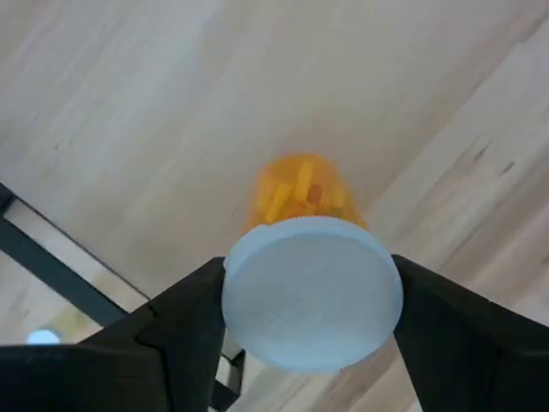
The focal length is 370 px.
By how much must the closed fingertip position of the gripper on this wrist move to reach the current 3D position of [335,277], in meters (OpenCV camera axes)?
(0.006, -0.003, -0.018)

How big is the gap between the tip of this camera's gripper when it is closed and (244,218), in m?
0.066

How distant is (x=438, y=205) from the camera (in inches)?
12.49

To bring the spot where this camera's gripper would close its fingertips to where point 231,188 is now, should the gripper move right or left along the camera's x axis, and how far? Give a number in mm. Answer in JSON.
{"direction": "left", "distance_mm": 28}

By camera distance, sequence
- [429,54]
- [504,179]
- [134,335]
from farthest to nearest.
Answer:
[504,179]
[429,54]
[134,335]

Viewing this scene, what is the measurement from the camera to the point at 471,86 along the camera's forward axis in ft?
0.528

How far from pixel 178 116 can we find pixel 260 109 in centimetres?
3.6

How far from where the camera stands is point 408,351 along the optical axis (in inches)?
3.55

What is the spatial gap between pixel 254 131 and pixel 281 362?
0.103m

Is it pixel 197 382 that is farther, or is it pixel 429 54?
pixel 429 54

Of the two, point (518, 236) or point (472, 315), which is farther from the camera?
point (518, 236)

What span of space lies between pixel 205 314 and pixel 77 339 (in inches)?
12.37

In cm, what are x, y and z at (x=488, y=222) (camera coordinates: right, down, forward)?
(18.5, 1.4, 31.9)

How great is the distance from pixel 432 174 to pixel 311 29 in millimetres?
201

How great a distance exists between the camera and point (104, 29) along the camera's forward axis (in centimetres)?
15.7

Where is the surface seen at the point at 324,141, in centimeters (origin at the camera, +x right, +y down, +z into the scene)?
(2.2, -2.9, 16.5)

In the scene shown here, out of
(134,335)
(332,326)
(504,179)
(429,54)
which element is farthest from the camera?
(504,179)

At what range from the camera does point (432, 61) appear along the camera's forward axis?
0.523 ft

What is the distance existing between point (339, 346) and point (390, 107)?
4.37 inches

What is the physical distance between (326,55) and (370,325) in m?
0.116

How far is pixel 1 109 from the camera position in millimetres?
162

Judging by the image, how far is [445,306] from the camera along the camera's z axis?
7.4cm

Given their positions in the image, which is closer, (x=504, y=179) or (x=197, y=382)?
(x=197, y=382)

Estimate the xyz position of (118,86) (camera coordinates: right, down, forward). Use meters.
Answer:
(-0.068, -0.052, 0.161)

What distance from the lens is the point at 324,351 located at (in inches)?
3.58

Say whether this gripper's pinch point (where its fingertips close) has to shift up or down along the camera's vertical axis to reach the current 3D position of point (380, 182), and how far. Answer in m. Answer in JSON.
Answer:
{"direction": "up", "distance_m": 0.031}

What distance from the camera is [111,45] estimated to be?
15.8cm
